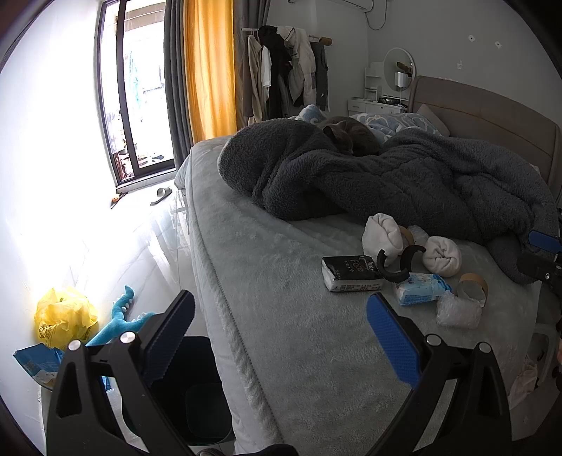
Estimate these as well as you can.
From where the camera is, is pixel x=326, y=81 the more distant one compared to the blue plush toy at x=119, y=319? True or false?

True

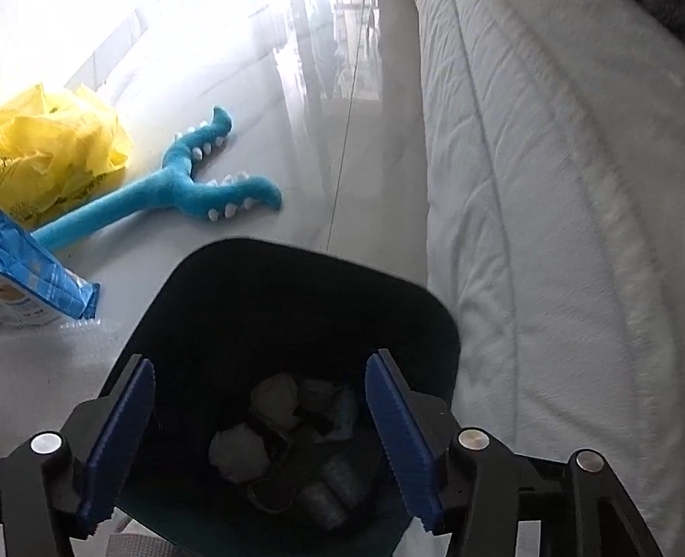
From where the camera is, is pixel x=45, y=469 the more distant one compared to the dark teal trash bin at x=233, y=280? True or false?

False

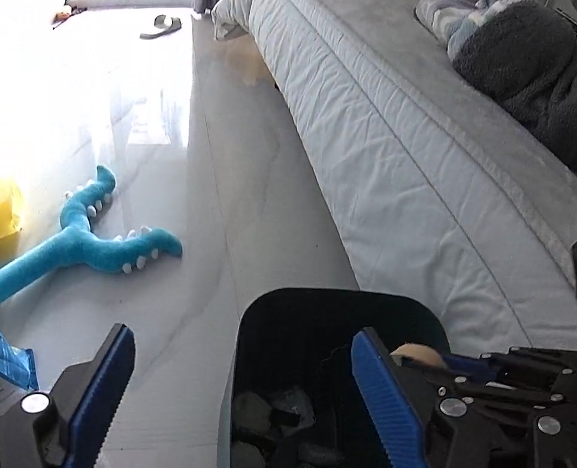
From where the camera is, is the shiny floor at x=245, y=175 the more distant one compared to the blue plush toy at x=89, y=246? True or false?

True

